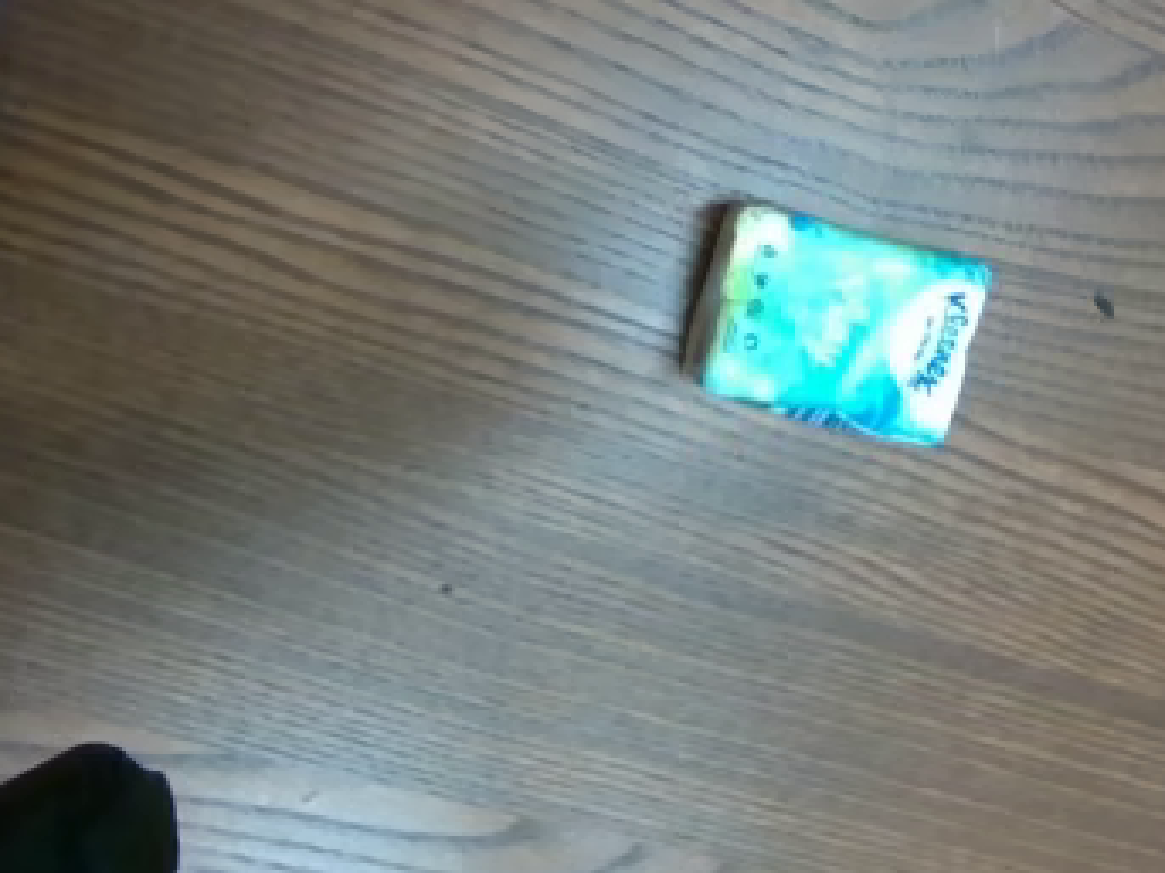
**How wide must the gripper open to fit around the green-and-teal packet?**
Around 5.1 centimetres across.

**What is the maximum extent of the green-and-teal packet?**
It's about 7.5 centimetres long.

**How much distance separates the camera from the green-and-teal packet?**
The depth is 29.8 centimetres.

